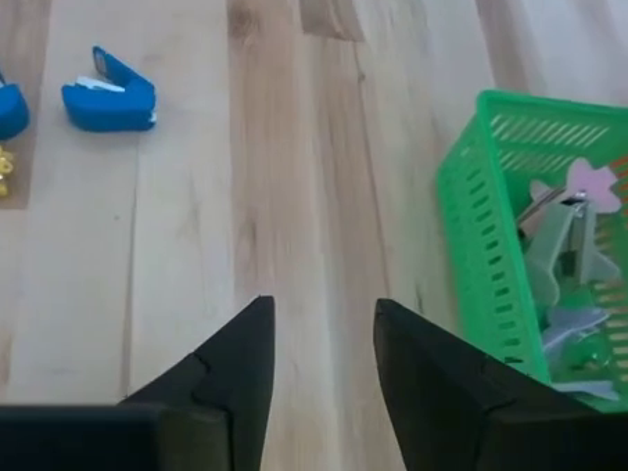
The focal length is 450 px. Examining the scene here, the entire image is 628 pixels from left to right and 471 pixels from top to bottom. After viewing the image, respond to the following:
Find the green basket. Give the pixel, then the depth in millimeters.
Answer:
(491, 265), 205 millimeters

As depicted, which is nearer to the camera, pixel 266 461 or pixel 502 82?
pixel 266 461

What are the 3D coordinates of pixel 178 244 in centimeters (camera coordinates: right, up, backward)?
(-6.1, -0.4, -19.9)

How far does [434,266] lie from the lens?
0.790 ft

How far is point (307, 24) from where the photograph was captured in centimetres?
26.5

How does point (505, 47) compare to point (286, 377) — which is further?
point (505, 47)

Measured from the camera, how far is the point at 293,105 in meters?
0.243

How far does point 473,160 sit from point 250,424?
0.586 ft

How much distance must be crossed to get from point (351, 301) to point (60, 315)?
0.419 ft

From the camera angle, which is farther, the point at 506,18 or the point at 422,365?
the point at 506,18

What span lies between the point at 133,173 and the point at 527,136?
19.7 centimetres

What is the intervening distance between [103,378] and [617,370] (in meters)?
0.258

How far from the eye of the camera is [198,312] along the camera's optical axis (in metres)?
0.193

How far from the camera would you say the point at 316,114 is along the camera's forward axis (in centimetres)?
24.7

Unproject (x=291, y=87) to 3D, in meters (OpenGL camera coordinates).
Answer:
(-0.013, 0.081, -0.247)

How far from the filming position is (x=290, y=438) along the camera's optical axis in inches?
7.46

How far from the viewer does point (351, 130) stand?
0.251 metres

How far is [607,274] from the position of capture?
0.242 m
